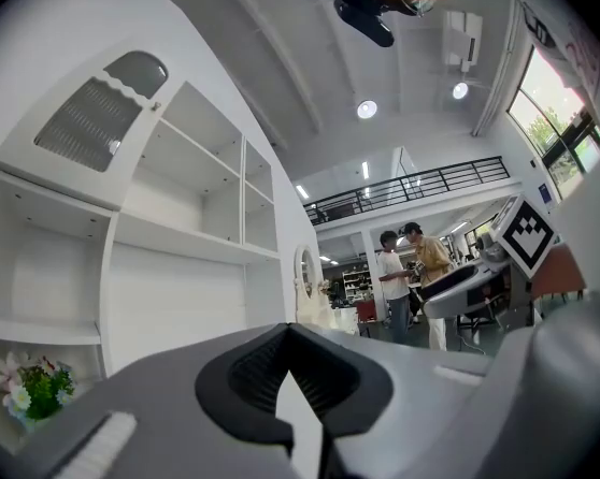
Q: distance the surface at (x=155, y=183) and the surface at (x=351, y=247)
Answer in inches. Format: JSON
A: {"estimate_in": 242.0}
Q: depth from camera for the surface at (x=155, y=241)
Answer in inches. Format: JSON
A: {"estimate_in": 15.1}
Q: Which is at less depth: the surface at (x=152, y=351) or the surface at (x=374, y=158)? Format: JSON
A: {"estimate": "surface at (x=152, y=351)"}
Q: Tell me which of the surface at (x=255, y=106) and the surface at (x=351, y=247) sits nearer to the lens. Format: JSON
A: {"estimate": "surface at (x=255, y=106)"}
Q: What's the camera's distance to the surface at (x=155, y=183) (inches)? Format: JSON
A: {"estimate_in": 19.2}
Q: Compute the depth of the surface at (x=244, y=295) in camera coordinates. Answer in inches. Format: JSON
A: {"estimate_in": 33.8}
